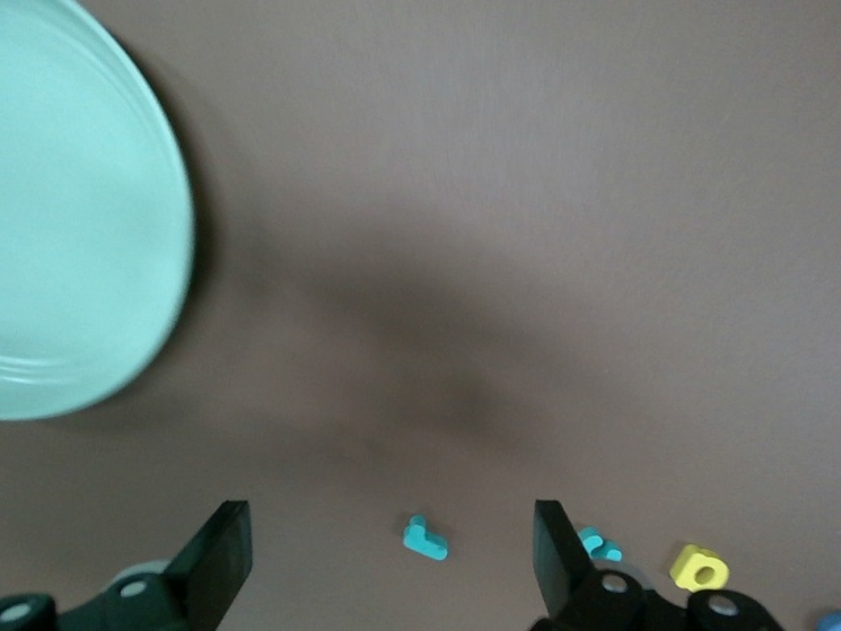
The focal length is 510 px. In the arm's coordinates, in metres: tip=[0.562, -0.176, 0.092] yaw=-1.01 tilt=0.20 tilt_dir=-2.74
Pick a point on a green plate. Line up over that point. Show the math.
Green plate: pixel (95, 187)
Spot straight below the gripper: (410, 387)
Error right in the picture ≈ -0.143 m
Error up in the picture ≈ 0.103 m
Picture right, in the arm's axes = (cos(yaw), sin(yaw)) = (cos(-1.01), sin(-1.01)) = (0.532, -0.847)
Picture up, in the arm's axes = (-sin(yaw), cos(yaw)) = (0.847, 0.532)
Move = error right × picture right + error up × picture up = -0.143 × (0.532, -0.847) + 0.103 × (0.847, 0.532) = (0.011, 0.176) m
New position = tip + move = (0.562, -0.176) + (0.011, 0.176) = (0.573, 0.000) m
Length of the move = √(0.011² + 0.176²) = 0.176 m
Lined up to begin with (within 0.02 m)? 0.176 ≥ 0.02, so no
